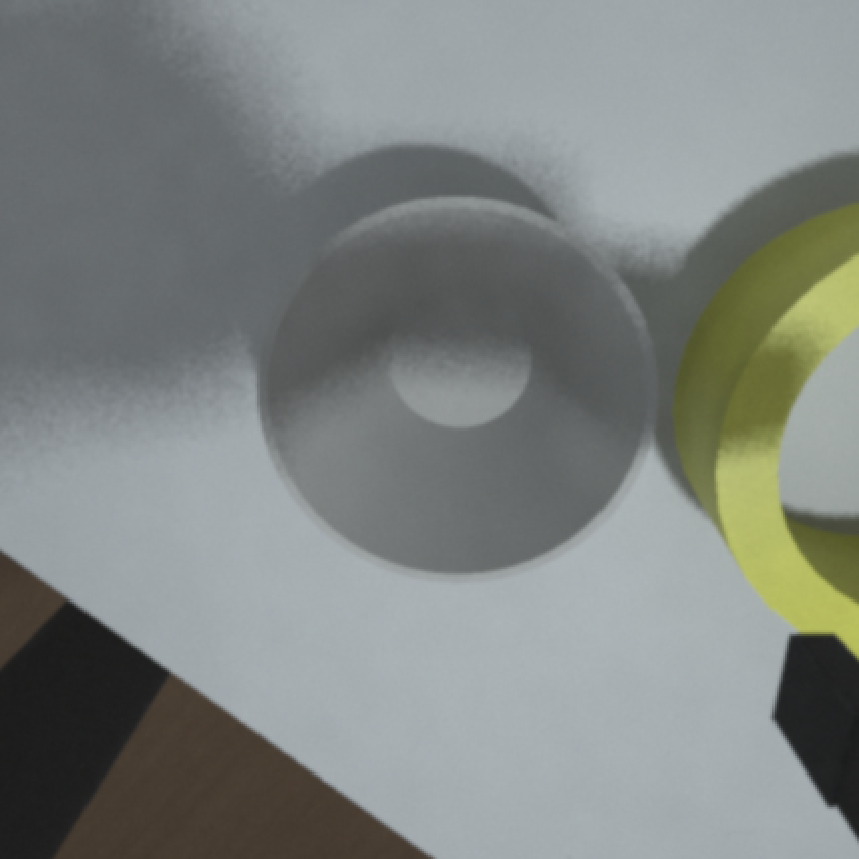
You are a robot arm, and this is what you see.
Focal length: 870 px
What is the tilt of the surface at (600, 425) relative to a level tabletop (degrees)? 63
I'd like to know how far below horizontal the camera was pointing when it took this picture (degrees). 72
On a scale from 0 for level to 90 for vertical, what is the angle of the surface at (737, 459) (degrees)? 0
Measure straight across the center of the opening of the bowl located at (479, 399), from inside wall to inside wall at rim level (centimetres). 8.2
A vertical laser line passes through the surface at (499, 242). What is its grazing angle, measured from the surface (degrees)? 27
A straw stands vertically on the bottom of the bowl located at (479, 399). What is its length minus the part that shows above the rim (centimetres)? 4.4
